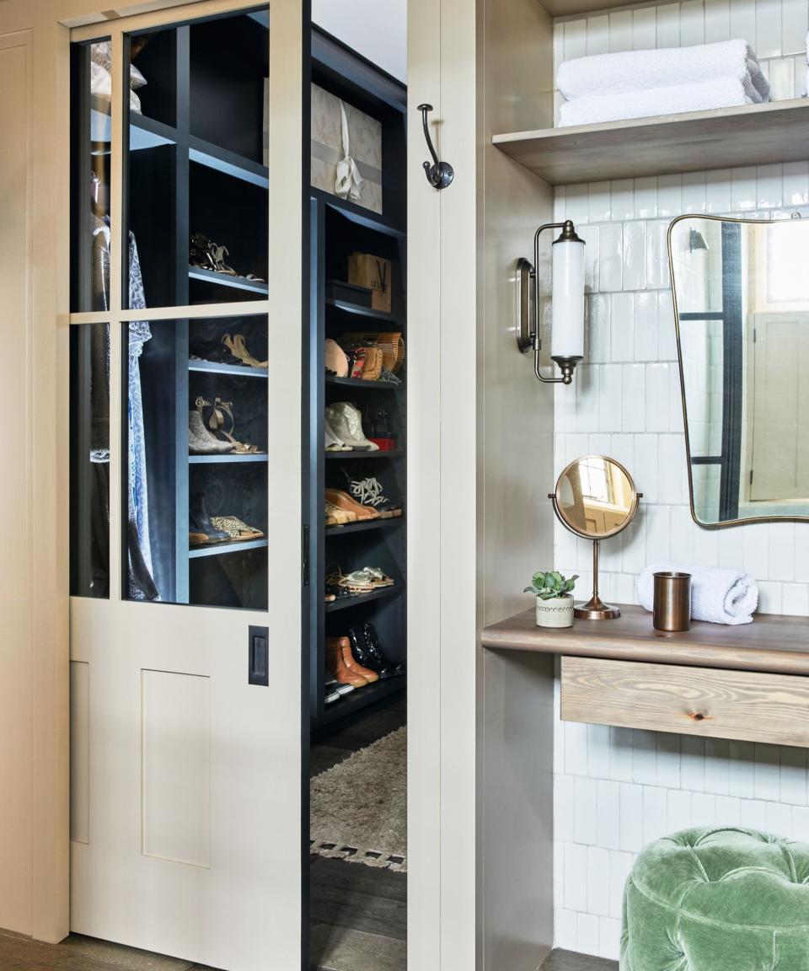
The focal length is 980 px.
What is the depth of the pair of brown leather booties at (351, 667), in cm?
472.7
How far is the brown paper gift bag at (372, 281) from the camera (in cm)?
494.5
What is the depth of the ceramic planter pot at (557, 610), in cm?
205.9
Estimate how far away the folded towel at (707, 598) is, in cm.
209.6
